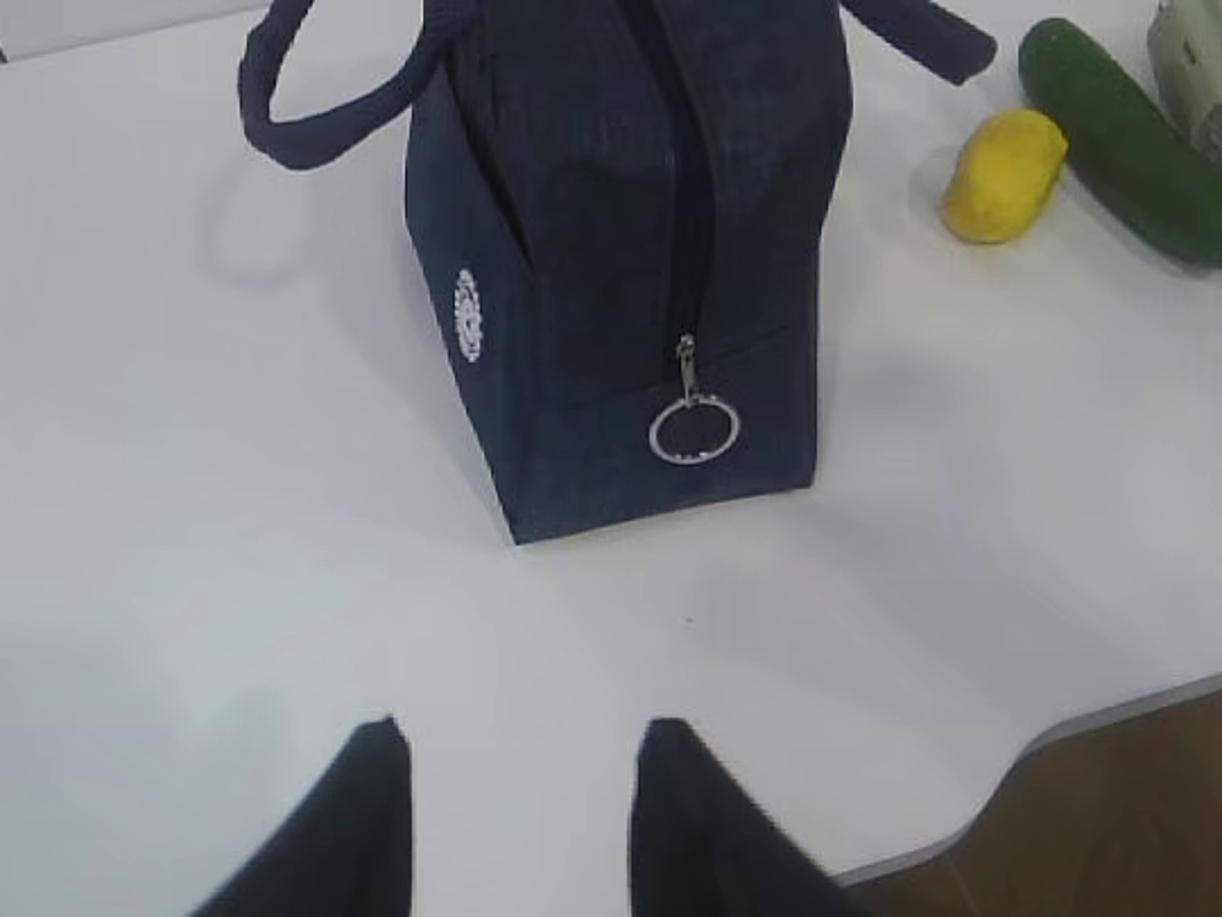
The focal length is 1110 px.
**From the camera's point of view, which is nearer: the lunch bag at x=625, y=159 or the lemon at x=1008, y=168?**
lunch bag

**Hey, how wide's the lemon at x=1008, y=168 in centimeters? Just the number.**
3.9

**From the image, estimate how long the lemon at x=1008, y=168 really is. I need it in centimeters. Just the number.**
6.0

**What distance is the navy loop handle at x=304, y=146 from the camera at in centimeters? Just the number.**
36.9

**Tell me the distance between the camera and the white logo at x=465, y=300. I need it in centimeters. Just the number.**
40.5

